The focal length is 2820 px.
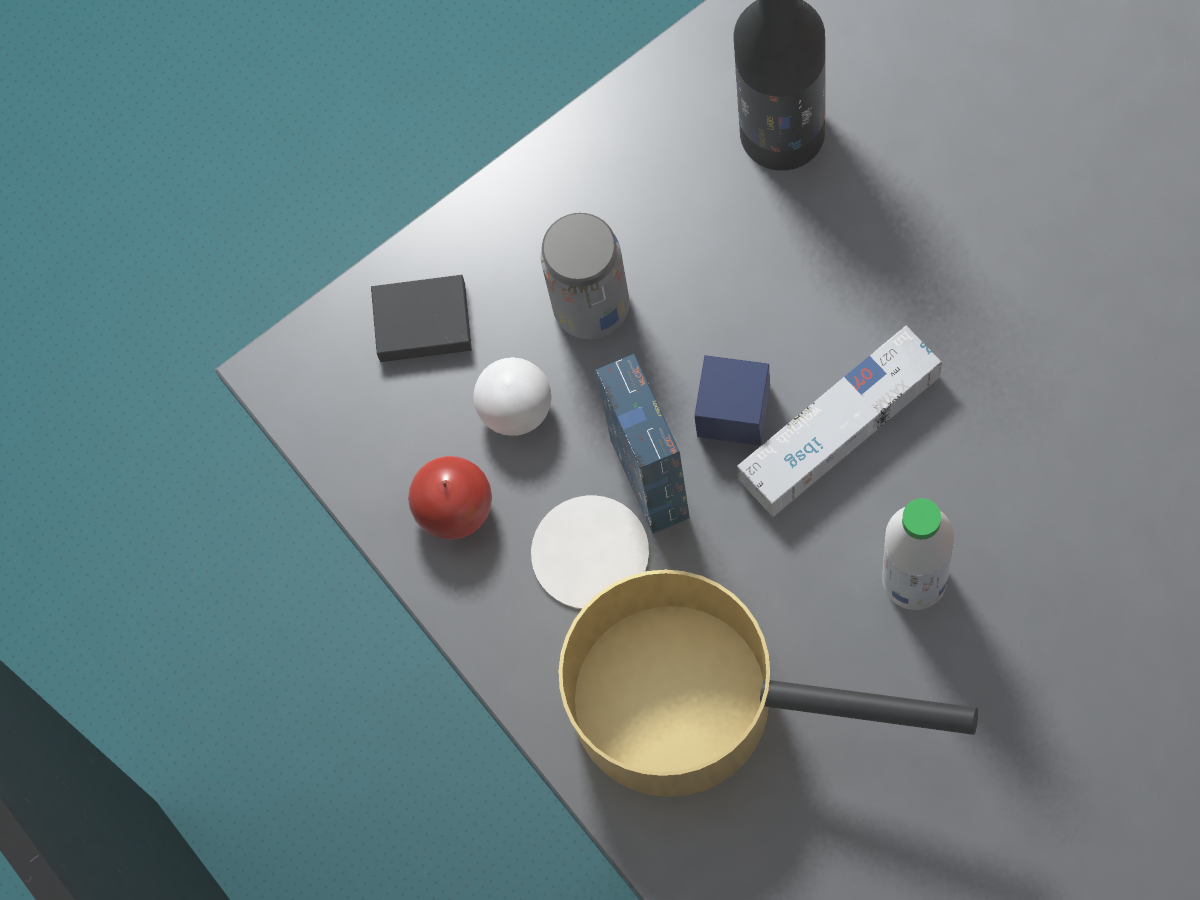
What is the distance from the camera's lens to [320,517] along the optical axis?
11.236 feet

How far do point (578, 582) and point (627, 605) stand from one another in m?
0.060

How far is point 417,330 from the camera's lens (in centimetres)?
245.5

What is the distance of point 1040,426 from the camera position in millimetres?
2408

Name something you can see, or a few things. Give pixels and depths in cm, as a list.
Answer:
- coaster (587, 548): 239.9 cm
- bottle (917, 555): 223.7 cm

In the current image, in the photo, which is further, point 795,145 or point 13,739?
point 795,145

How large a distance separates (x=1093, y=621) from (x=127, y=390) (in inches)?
60.39

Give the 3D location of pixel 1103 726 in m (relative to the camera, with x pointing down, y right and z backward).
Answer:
(0.227, 0.414, -2.321)

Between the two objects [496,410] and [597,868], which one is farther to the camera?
[597,868]

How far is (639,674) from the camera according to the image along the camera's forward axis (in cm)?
236.1

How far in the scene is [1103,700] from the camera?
2328mm

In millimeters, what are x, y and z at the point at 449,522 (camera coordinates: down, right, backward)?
(61, -126, -2364)

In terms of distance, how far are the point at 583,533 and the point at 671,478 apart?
0.472 feet

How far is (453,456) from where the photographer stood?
2390mm

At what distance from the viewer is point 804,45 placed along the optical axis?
2.311m

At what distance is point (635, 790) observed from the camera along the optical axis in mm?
2331

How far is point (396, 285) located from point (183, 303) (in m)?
1.113

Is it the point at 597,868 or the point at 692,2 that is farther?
the point at 692,2
